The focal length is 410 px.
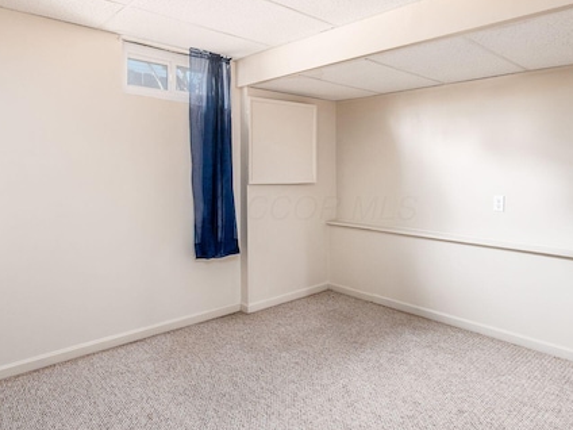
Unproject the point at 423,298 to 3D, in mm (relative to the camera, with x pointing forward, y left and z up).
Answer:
(3664, -1272, -765)

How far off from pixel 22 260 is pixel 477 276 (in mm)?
3304

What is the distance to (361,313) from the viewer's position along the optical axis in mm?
3843

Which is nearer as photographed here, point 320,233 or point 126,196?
point 126,196

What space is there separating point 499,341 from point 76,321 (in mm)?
3161

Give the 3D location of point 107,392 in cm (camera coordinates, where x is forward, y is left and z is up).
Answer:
(263, 106, -107)

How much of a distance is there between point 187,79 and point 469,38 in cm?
223

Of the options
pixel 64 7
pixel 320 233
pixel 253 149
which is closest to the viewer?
pixel 64 7

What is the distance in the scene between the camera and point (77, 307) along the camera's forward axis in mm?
3094

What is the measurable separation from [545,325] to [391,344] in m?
1.14

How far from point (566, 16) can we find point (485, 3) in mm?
394

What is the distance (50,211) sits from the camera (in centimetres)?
294

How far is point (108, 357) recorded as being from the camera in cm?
309

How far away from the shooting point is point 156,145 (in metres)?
3.33

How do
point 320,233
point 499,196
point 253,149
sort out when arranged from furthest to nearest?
point 320,233 → point 253,149 → point 499,196

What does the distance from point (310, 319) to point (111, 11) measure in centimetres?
277

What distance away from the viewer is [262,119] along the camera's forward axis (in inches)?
151

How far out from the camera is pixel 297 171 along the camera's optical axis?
13.5 ft

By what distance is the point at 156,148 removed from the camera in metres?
3.34

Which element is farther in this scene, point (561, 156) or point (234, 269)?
point (234, 269)

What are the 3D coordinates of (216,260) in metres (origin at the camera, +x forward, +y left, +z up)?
(3.77, 0.60, -0.40)

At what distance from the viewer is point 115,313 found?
3263mm

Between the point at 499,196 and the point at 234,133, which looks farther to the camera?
the point at 234,133
